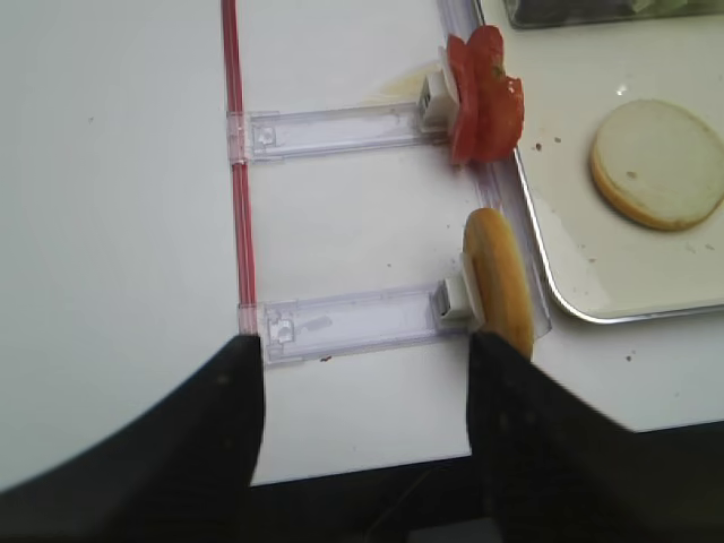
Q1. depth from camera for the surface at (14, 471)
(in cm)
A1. 31.2 cm

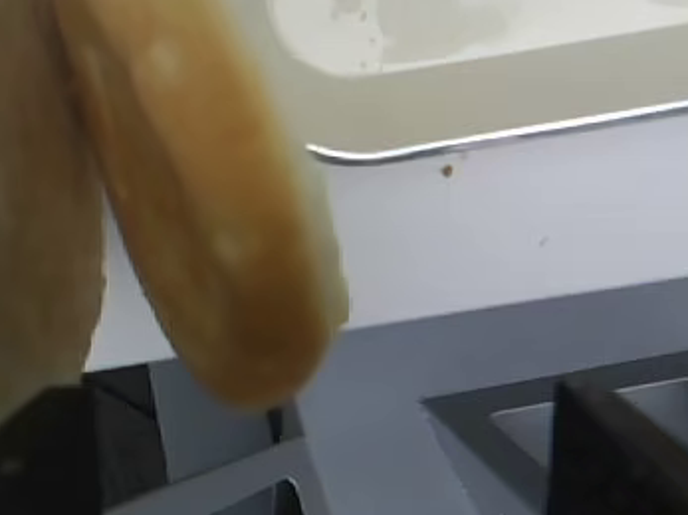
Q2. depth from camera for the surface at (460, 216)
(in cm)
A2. 24.4 cm

